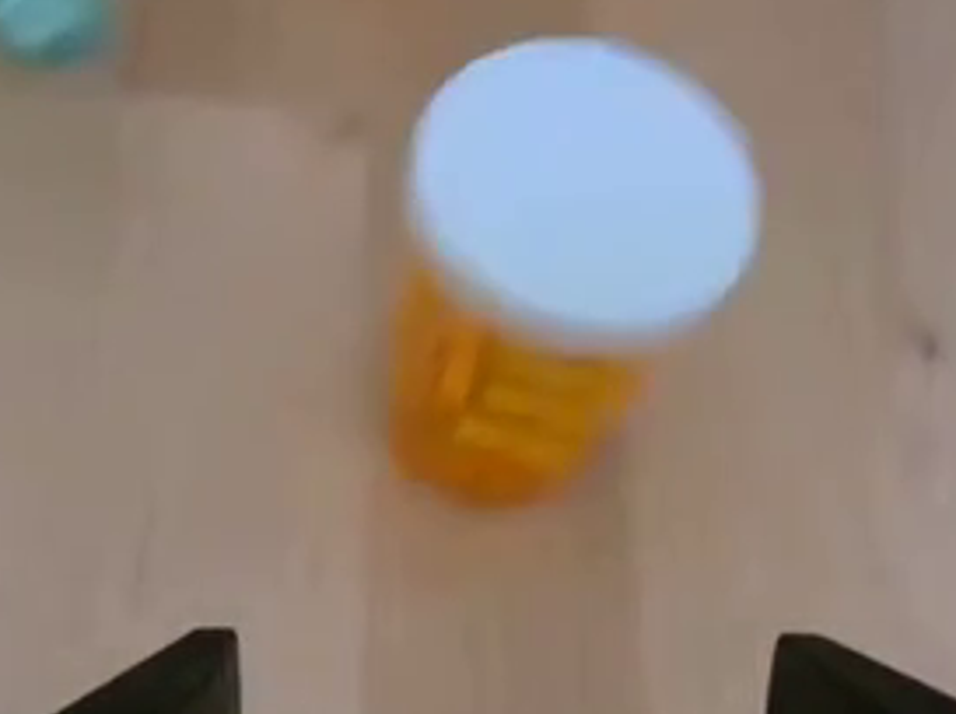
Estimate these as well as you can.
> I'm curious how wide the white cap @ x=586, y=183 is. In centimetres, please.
4.6 centimetres
